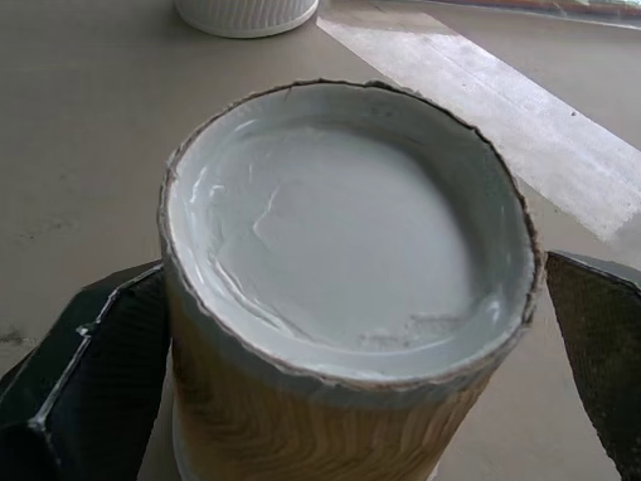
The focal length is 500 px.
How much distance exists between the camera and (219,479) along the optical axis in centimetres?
8.9

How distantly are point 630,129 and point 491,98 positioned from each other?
0.060 metres

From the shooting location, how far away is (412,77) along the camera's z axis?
0.222m

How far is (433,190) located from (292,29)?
7.17 inches

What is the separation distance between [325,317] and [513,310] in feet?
0.085

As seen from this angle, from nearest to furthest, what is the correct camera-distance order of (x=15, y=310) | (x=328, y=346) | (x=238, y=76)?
(x=328, y=346) < (x=15, y=310) < (x=238, y=76)

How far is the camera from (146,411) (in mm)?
77

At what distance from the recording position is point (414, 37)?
0.791ft

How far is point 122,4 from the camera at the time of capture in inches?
9.22

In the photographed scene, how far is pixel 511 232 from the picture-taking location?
75 mm

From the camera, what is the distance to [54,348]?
0.063 meters

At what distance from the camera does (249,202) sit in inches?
3.04

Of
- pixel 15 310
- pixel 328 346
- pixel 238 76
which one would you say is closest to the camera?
pixel 328 346

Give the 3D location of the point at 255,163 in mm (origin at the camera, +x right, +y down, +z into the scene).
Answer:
(-11, -13, 80)

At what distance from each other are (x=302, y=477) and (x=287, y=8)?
201 mm

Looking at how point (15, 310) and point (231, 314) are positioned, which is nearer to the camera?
point (231, 314)

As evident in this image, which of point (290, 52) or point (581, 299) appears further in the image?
point (290, 52)

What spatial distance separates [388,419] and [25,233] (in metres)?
0.135

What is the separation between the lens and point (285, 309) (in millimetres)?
67

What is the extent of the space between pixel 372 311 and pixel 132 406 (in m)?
0.037

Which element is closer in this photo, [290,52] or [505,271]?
[505,271]

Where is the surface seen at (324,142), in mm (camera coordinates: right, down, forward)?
(1, -17, 84)

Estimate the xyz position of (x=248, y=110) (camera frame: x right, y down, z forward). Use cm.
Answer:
(-1.2, -2.2, 8.2)
